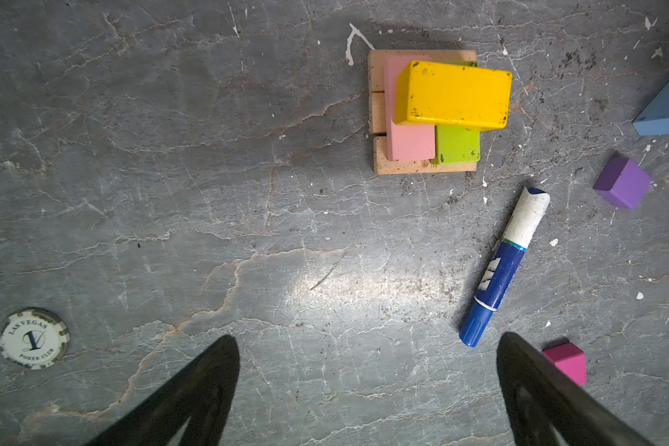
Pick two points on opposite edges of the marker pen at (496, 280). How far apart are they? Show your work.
Actual span ≈ 12.8 cm
Opposite edges: (466, 344), (539, 189)
Span in pixels = √((539 - 466)² + (344 - 189)²) = 171 px
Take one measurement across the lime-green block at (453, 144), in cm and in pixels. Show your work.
Actual span ≈ 3.1 cm
Opposite edges: (435, 144), (480, 144)
Span in pixels = 480 - 435 = 45 px
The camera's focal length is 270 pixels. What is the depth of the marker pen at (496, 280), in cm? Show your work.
Distance from the camera = focal length · actual span / span in pixels = 270 · 12.8 / 171 = 20.2 cm
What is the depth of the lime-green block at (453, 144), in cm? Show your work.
Distance from the camera = focal length · actual span / span in pixels = 270 · 3.1 / 45 = 18.6 cm
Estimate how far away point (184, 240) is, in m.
0.188
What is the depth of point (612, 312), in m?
0.252
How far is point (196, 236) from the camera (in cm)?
18.9
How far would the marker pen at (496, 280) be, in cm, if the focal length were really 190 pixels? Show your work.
Distance from the camera = focal length · actual span / span in pixels = 190 · 12.8 / 171 = 14.2 cm
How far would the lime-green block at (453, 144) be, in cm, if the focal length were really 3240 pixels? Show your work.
Distance from the camera = focal length · actual span / span in pixels = 3240 · 3.1 / 45 = 223.2 cm
